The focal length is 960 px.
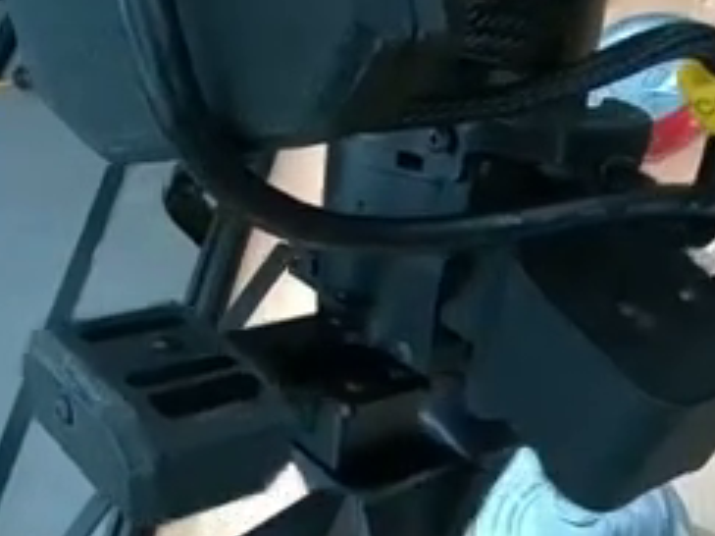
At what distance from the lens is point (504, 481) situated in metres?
0.355

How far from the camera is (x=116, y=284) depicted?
91.11 inches

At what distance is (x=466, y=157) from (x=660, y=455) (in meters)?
0.070

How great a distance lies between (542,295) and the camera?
17.8 cm

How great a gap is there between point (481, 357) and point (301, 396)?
0.129 feet

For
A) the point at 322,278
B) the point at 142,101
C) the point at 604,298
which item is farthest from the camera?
the point at 322,278

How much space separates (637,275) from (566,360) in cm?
2.8

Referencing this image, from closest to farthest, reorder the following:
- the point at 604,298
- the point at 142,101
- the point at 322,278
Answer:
the point at 142,101 → the point at 604,298 → the point at 322,278

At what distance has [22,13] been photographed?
145 millimetres

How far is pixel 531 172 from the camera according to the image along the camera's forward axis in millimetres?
201

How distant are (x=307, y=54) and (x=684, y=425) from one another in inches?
3.71

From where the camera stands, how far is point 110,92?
0.140 metres

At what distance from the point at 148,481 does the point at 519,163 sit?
9.6 centimetres

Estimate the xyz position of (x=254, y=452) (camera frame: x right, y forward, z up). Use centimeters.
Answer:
(-1.9, 18.4, -3.5)

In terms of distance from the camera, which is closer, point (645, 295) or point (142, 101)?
point (142, 101)

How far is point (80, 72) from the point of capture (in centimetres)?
14.2

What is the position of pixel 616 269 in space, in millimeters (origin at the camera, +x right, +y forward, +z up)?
(53, 190, 0)

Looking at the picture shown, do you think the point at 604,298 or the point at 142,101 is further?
the point at 604,298

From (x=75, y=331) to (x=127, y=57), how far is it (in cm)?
8.0

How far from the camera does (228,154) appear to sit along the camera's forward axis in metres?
0.140

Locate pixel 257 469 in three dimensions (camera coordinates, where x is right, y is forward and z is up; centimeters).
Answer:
(-1.9, 18.6, -3.9)

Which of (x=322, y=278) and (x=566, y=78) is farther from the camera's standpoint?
(x=322, y=278)

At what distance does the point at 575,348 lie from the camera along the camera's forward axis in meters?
0.174
